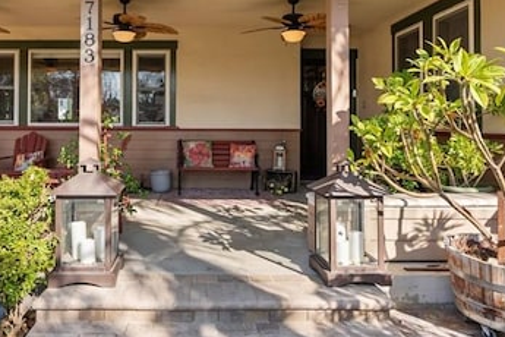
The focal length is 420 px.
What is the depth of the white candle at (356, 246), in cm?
293.0
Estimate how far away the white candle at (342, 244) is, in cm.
291.0
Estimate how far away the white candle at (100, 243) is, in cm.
290.2
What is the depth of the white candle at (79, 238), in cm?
290.2
